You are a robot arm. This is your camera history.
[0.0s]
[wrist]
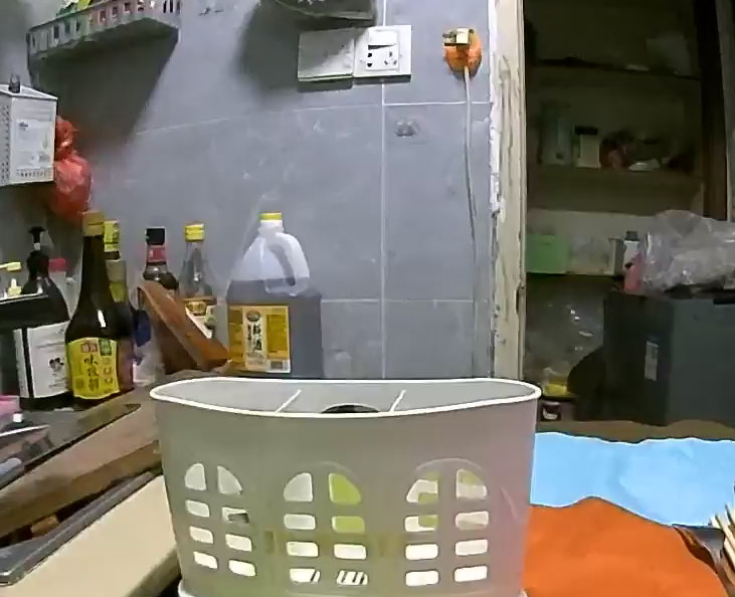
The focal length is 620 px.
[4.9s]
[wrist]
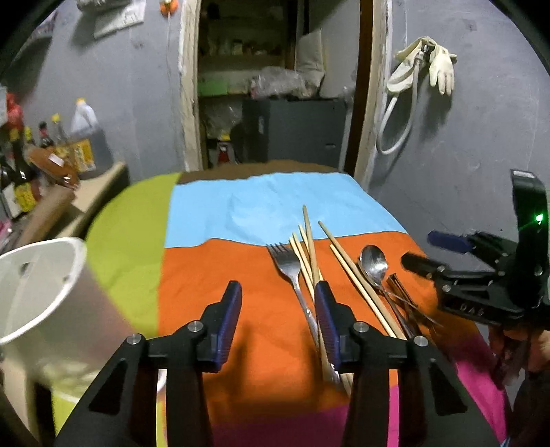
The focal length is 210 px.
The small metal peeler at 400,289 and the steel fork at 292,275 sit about 129 mm from each other.
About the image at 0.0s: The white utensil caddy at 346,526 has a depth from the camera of 255 mm.
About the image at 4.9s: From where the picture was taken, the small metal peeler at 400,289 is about 207 mm away.
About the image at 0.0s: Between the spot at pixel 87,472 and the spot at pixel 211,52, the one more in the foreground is the spot at pixel 87,472.
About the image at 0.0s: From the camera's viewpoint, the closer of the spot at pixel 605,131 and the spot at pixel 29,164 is the spot at pixel 29,164.
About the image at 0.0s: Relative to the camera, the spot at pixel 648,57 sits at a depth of 2017 mm.
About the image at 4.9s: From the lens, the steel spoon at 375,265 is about 220 mm away.
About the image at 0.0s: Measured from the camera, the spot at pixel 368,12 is 884 mm away.
